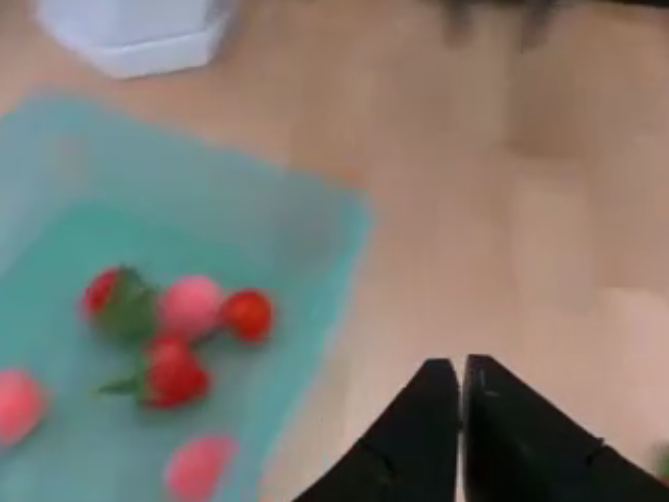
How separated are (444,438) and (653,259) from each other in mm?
366

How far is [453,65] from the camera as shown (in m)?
0.503

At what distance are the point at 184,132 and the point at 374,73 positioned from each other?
0.469 feet

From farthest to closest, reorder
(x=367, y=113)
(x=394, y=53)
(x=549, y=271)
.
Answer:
(x=394, y=53) → (x=367, y=113) → (x=549, y=271)

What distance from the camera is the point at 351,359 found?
34.3cm

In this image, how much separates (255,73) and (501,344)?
26.3 cm

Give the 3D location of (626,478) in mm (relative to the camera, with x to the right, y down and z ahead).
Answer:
(28, 22, 62)

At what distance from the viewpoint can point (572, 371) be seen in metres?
0.341

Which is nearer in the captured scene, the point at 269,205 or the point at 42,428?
the point at 42,428

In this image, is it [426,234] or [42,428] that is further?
[426,234]

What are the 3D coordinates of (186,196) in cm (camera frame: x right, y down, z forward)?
(-8.5, -3.1, 40.1)

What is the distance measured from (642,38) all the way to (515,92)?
0.470 feet

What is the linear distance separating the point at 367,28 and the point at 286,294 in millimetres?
258

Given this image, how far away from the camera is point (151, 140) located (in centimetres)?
40.2

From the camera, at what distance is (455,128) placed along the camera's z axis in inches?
18.05

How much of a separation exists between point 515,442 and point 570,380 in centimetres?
29.1

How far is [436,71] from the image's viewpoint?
496 millimetres

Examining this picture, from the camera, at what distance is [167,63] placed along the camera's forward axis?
47.6cm

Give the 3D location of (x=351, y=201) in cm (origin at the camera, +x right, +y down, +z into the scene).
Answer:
(1.1, -3.0, 41.3)

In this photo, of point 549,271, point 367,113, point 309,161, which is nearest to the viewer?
point 549,271

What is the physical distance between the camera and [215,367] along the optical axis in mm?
339

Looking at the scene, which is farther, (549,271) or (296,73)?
(296,73)

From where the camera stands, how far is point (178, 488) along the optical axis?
28.5 centimetres
